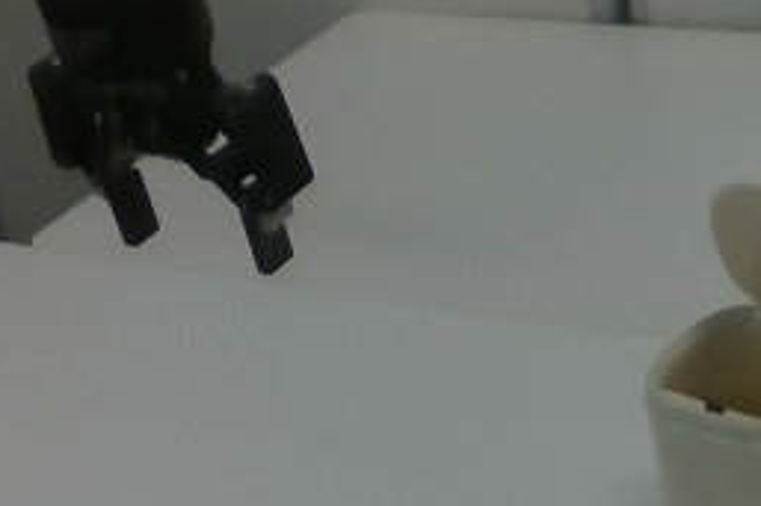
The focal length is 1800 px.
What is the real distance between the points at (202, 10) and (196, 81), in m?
0.03
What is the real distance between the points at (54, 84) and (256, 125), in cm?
12.6
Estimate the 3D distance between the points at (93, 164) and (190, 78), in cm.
10.1
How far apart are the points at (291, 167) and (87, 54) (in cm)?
10.7
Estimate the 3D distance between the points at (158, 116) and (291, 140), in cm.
6.4
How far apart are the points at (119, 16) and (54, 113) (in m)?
0.11
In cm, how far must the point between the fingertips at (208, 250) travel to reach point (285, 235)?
5.9
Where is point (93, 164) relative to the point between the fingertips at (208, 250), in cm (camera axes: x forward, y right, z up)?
-1.6, -5.6, 4.2
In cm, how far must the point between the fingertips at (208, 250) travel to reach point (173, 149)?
7.7
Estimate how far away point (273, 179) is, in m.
0.85
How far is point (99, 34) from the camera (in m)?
0.82
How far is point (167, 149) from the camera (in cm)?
88.0
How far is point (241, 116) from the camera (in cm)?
83.6
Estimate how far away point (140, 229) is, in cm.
94.7
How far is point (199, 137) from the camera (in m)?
0.86
